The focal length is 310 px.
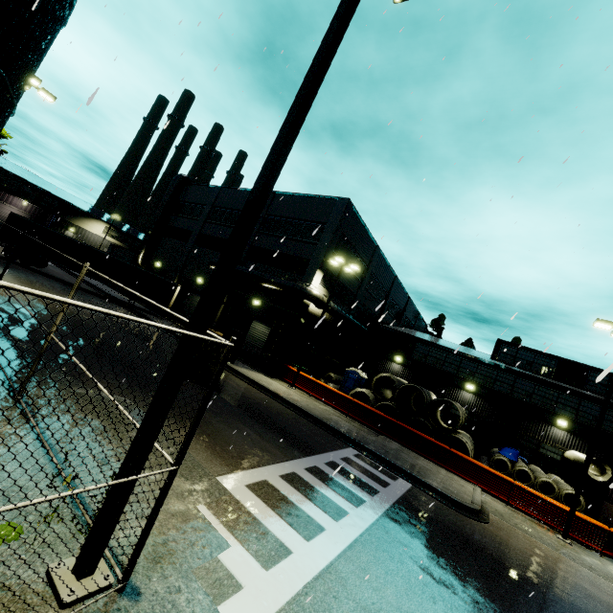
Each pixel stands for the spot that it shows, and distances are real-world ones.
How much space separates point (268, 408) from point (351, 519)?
24.5 ft

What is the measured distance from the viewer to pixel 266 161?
398 centimetres

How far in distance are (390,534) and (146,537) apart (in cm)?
646

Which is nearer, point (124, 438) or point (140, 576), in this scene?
point (140, 576)

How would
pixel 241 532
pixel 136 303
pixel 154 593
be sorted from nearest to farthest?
pixel 154 593 < pixel 241 532 < pixel 136 303

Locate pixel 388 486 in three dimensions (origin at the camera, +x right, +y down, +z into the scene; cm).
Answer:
(296, 648, 1106)

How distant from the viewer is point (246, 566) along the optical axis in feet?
15.8

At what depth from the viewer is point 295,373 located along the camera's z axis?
74.4 ft

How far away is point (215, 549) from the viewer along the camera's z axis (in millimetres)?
4863

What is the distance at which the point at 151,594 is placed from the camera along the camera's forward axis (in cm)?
367

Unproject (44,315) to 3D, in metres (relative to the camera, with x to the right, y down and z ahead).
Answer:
(-11.81, 0.41, 13.82)

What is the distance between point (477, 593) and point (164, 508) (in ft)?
23.2

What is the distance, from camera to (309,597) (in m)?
4.50

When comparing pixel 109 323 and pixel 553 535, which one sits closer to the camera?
pixel 553 535

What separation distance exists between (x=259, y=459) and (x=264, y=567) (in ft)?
12.6

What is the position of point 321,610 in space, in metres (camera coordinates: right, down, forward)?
(0.22, 4.57, 4.61)

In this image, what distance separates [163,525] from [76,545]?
1.20 m

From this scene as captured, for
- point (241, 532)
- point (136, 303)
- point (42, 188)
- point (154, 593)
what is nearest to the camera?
point (154, 593)

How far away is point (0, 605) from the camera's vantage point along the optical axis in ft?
9.68

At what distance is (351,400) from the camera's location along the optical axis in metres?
19.9

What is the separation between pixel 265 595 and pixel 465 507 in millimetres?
10501

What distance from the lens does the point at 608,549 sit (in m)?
13.4

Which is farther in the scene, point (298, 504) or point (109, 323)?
point (109, 323)
